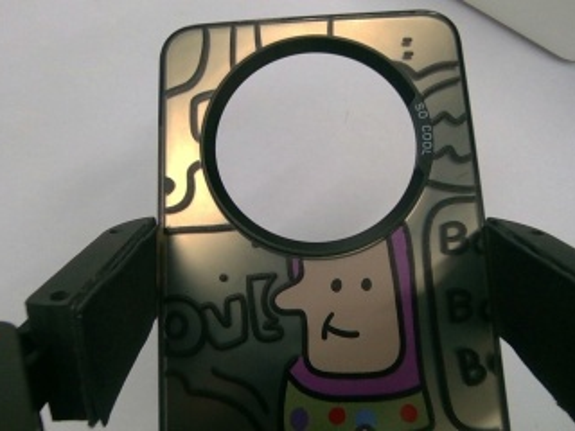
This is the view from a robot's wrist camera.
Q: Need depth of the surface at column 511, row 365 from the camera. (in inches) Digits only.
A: 7.3
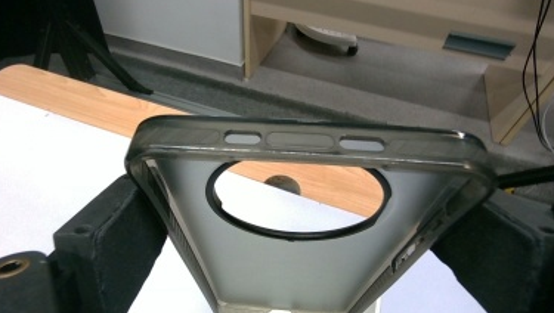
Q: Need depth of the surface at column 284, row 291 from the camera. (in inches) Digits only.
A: 5.5
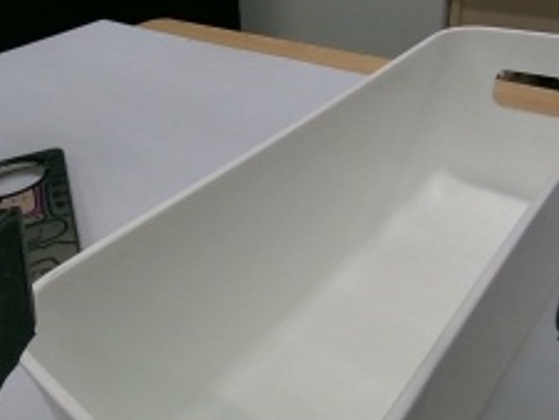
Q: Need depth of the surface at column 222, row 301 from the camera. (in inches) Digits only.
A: 8.3
